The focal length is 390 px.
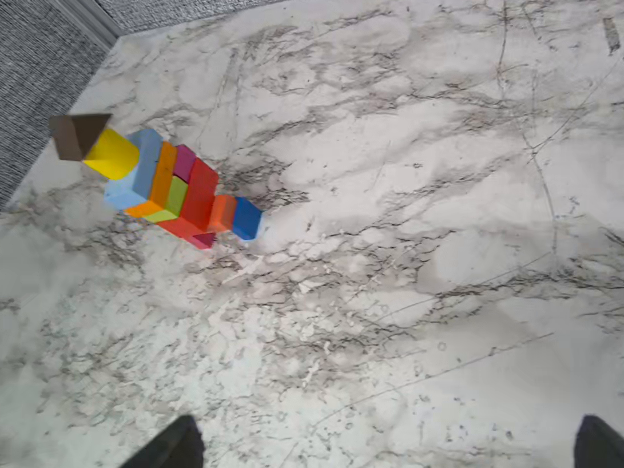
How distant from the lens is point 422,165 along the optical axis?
13.29 inches

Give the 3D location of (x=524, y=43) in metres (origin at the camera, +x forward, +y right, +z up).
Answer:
(0.336, 0.207, 0.175)

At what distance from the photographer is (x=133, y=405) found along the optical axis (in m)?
0.386

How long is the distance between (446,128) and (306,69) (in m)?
0.219

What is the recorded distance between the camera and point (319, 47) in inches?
19.30

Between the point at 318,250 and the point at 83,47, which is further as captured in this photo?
the point at 83,47

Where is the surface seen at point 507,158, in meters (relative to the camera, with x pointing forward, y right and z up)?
(0.297, 0.165, 0.060)

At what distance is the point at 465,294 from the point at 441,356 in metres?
0.045

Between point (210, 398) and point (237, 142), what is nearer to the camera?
point (210, 398)

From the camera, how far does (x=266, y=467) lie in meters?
0.297

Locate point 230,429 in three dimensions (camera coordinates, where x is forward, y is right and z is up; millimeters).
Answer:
(326, -60, -143)

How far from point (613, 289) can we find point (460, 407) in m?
0.125

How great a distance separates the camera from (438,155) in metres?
0.332

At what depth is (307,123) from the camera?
439mm

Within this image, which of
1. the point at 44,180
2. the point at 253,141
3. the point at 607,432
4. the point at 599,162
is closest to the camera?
the point at 607,432

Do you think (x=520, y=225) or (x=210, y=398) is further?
(x=210, y=398)

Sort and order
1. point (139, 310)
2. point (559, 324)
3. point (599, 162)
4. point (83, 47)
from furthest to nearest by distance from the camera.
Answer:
1. point (83, 47)
2. point (139, 310)
3. point (599, 162)
4. point (559, 324)

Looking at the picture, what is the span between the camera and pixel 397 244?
317 mm

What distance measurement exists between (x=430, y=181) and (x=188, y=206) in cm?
21.1

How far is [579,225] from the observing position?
0.806ft

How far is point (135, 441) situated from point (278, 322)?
152 mm

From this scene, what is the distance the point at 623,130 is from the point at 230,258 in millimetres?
366

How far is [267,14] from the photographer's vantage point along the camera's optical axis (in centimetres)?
58.8
